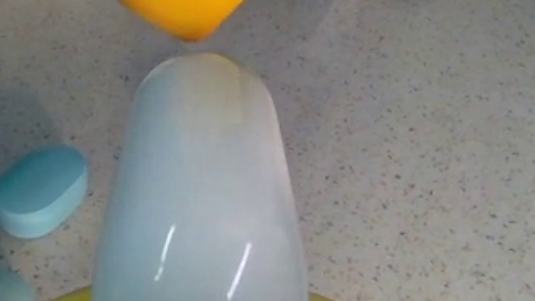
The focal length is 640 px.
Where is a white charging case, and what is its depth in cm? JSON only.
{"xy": [197, 244], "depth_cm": 5.8}
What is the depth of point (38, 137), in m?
0.418
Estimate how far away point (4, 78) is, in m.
0.472
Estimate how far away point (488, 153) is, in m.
0.408
